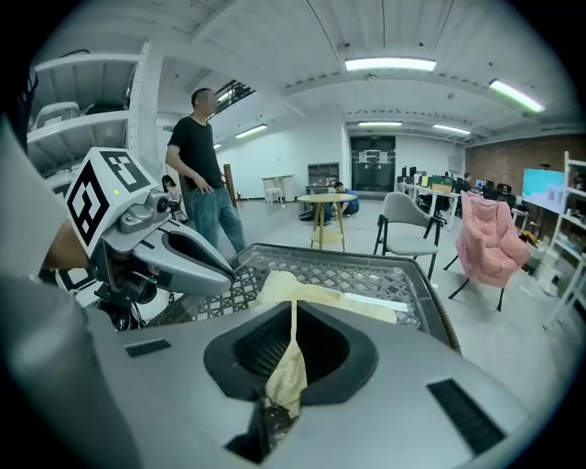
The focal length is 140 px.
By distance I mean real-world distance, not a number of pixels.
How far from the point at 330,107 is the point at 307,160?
1.586 m

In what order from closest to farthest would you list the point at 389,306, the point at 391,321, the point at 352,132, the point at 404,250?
the point at 391,321
the point at 389,306
the point at 404,250
the point at 352,132

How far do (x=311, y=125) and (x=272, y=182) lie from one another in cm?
190.0

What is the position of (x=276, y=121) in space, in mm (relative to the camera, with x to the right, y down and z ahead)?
(-552, -3167, 3345)

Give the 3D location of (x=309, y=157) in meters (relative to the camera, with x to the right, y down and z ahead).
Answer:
(0.388, -1.956, 3.379)

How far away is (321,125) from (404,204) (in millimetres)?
3228

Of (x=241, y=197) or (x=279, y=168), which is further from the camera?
(x=241, y=197)

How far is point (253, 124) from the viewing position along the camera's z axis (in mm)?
3372

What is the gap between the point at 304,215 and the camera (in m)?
2.981

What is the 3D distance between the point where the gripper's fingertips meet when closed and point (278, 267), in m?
0.339

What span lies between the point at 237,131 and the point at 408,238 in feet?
16.588

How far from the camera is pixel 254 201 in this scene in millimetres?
4331

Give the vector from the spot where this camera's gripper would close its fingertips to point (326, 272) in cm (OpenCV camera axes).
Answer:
(9.9, 7.0, 28.8)

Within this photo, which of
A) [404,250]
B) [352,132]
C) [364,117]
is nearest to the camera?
[404,250]

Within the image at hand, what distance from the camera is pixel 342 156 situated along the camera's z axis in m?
3.124

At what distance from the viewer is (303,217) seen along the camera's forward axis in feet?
9.545

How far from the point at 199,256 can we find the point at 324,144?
388.2 cm

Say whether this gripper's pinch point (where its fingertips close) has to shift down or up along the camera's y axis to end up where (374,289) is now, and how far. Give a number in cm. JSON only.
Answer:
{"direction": "down", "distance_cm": 9.4}

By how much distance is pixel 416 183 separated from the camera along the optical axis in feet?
8.842

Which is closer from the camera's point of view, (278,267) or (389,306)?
(389,306)

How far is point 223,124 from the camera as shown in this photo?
302.2cm

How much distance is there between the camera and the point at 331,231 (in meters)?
1.628

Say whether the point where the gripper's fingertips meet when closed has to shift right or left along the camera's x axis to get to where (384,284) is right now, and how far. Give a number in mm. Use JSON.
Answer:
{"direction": "right", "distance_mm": 241}

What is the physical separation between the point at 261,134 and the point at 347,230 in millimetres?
3707

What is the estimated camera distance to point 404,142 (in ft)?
12.030

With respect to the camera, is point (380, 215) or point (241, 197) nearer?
point (380, 215)

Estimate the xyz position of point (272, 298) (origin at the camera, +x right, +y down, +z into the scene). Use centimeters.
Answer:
(-4.8, 14.3, 27.5)
